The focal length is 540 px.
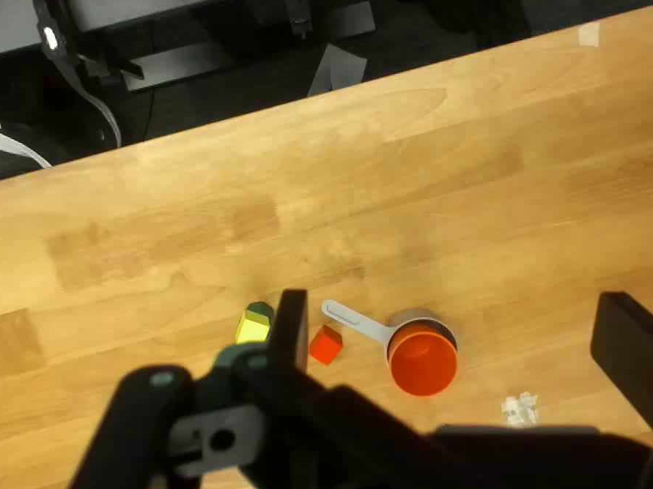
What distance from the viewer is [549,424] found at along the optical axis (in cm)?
69.6

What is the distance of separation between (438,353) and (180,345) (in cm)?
31.2

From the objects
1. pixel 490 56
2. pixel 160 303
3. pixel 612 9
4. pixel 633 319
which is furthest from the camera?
pixel 612 9

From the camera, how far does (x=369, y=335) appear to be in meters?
0.613

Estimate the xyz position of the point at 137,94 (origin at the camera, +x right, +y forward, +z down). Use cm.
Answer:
(-49.6, 144.4, -39.6)

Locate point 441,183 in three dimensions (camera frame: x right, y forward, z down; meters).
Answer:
(0.137, 0.633, -0.073)

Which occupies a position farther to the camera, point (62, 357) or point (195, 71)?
point (195, 71)

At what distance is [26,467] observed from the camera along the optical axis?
69.6 centimetres

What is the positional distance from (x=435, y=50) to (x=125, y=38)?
0.810m

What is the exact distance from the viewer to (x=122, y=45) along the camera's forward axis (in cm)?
142.3

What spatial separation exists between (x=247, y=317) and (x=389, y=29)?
1080 millimetres

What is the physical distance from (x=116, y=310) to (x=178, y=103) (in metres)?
0.925

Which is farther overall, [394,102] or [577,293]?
[577,293]

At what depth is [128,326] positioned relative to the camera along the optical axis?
661mm

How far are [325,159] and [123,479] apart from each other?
56.0 centimetres

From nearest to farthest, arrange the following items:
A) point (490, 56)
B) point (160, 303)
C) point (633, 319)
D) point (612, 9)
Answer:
point (633, 319)
point (490, 56)
point (160, 303)
point (612, 9)

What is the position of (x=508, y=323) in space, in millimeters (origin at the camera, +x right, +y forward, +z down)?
(231, 669, 101)

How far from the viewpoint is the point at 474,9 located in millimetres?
1369

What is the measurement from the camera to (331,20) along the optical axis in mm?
1411

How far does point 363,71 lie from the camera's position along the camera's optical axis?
141.8 centimetres

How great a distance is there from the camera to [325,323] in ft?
2.179

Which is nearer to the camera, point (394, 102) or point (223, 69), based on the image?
point (394, 102)
